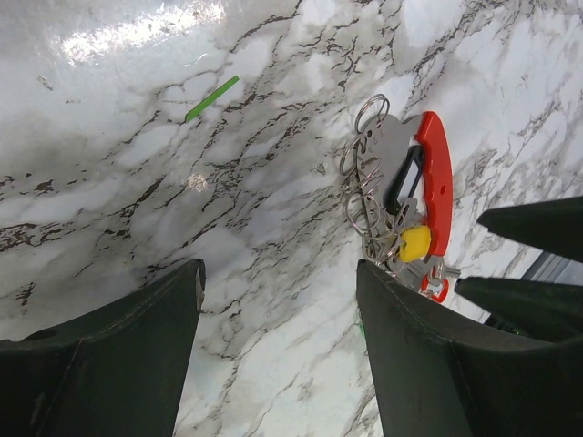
### If things can only be pushed rightward in the camera's view, which of the yellow-tagged key at <415, 238> or the small green strip at <221, 90> should be pushed to widen the gap between them?
A. the small green strip B. the yellow-tagged key
B.

### If the box drawn around the yellow-tagged key at <415, 238> is expanded until it covers the small green strip at <221, 90> too, which vertical edge of the box stays where it was, the right or left one?
A. right B. left
A.

